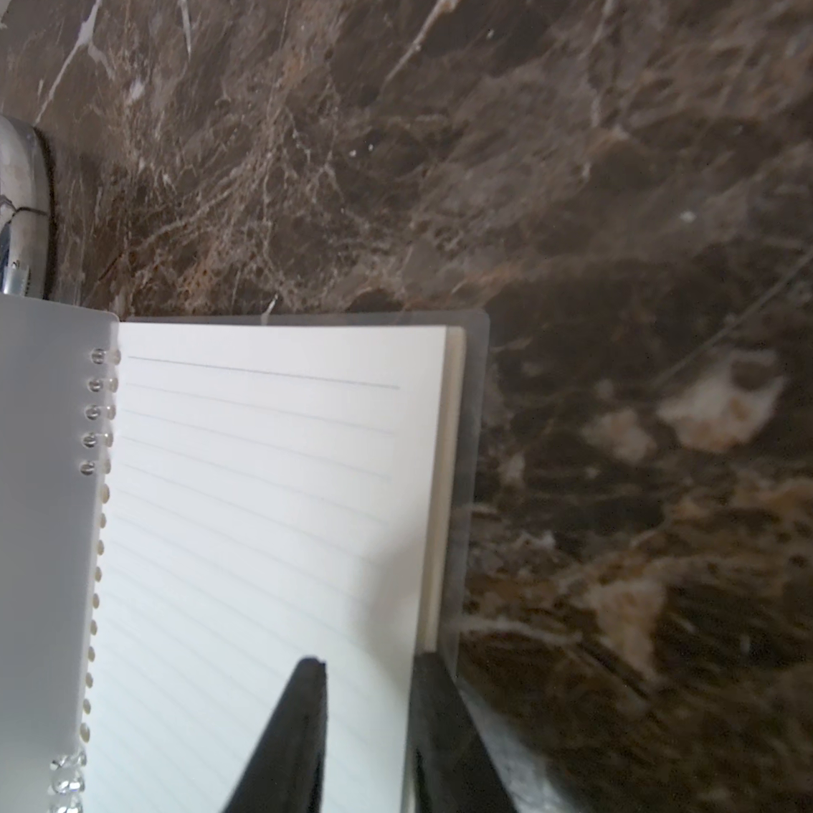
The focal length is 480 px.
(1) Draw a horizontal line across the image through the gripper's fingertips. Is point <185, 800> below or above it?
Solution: In the image, point <185, 800> is below the gripper's fingertips.
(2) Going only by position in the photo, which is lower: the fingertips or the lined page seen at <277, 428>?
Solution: In the photo, the fingertips appear lower than the lined page seen at <277, 428>.
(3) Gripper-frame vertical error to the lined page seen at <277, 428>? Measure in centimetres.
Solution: For the arm to point straight at the lined page seen at <277, 428>, its up/down shift in gripper coordinates is 2.6 centimetres up.
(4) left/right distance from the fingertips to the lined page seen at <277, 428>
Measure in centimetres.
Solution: The left/right displacement of the lined page seen at <277, 428> relative to the tool tip is 2.5 centimetres left.
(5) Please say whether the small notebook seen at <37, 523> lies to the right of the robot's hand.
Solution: No.
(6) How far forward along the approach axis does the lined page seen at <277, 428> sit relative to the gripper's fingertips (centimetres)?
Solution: To be level with the lined page seen at <277, 428>, the gripper must still advance 4.8 centimetres.
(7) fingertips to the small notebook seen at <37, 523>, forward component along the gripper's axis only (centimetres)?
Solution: Only counting the approach direction, the small notebook seen at <37, 523> is forward of the fingertip plane by 6.2 centimetres.
